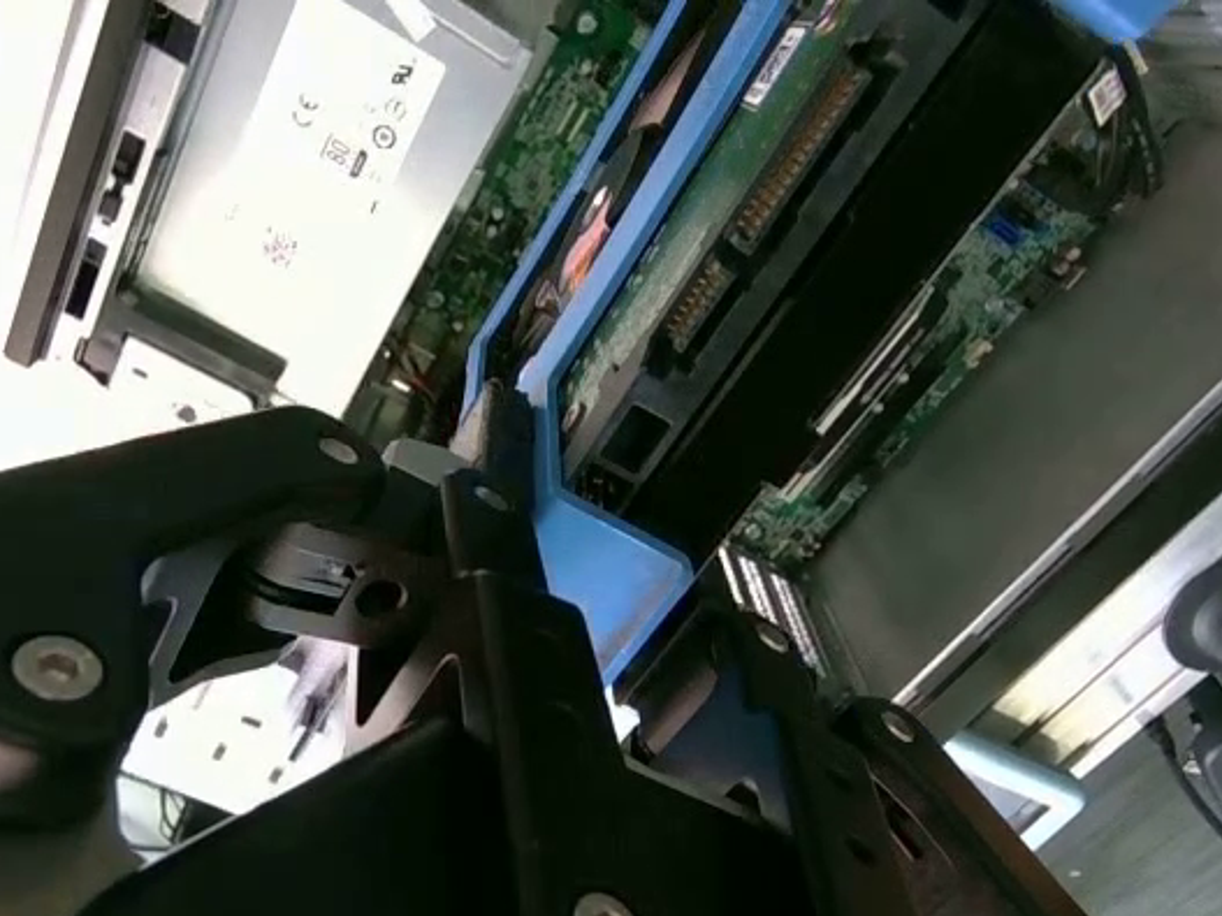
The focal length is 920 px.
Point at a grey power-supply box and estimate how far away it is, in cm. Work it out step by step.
Location: (221, 209)
Edge pixels: (196, 106), (434, 235)
Apparent span = √((434 - 196)² + (235 - 106)²) = 271 px
Real span ≈ 7.5 cm
Depth = focal length · real span / apparent span = 920 · 7.5 / 271 = 25.5 cm
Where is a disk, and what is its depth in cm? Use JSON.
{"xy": [706, 258], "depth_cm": 12.8}
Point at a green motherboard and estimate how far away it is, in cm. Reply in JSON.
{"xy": [1021, 244], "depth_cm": 40.5}
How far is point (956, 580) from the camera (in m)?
0.358
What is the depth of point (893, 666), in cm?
36.5
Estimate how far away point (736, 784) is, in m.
0.107
